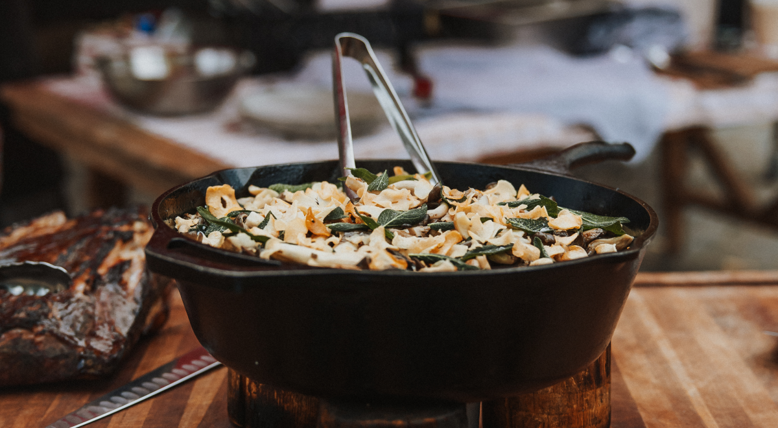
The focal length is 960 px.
farther of the cast iron skillet and the stainless steel bowl: The stainless steel bowl.
dist the cast iron skillet at <407, 307> to the cooked food pile at <399, 225>: 113 mm.
true length of the cooked food pile at <399, 225>: 317 mm.
the stainless steel bowl size along longest axis: 229 mm.
